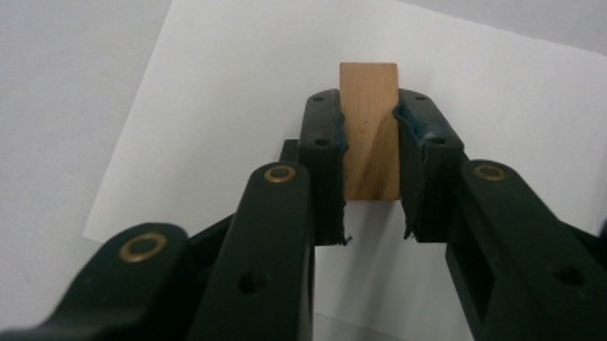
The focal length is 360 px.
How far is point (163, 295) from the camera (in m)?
0.05
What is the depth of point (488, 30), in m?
0.12
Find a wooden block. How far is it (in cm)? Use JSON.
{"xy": [368, 79], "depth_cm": 10.0}
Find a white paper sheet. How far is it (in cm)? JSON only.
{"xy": [266, 25], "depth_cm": 11.7}
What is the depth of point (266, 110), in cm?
11.4
